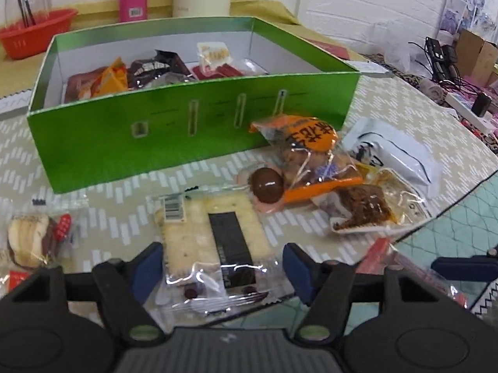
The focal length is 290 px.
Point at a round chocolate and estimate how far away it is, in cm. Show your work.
Pixel: (265, 181)
Endpoints: (255, 170), (279, 199)
Size in pixels = √((279 - 255)² + (199 - 170)²) = 38 px
True size ≈ 2.7 cm
Depth = focal length × true size / size in pixels = 290 × 2.7 / 38 = 20.6 cm
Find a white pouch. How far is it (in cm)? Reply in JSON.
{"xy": [372, 141], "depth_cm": 23.8}
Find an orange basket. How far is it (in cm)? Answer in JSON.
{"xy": [21, 43], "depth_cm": 37.5}
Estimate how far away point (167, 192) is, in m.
0.20
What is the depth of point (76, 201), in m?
0.18
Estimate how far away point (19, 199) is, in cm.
17.8
